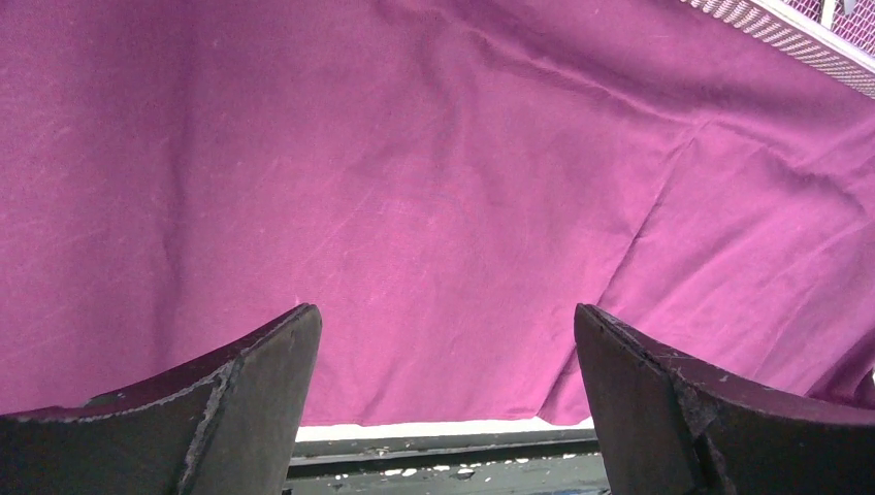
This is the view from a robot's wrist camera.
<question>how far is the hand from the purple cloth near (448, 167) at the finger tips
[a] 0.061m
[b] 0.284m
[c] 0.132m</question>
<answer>c</answer>
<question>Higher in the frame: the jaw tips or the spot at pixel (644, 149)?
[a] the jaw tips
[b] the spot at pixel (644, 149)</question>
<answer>b</answer>
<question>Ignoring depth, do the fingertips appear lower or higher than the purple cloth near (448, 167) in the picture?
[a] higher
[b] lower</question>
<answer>b</answer>
